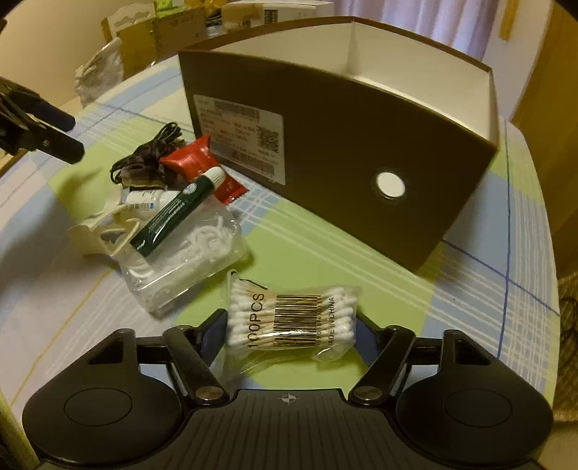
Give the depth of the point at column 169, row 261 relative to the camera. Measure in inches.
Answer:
6.4 inches
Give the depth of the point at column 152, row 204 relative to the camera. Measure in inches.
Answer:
7.6 inches
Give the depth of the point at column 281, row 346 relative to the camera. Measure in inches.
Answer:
4.9 inches
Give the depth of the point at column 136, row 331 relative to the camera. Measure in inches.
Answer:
6.3 inches
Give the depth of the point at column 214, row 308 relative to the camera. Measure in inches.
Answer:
6.8 inches
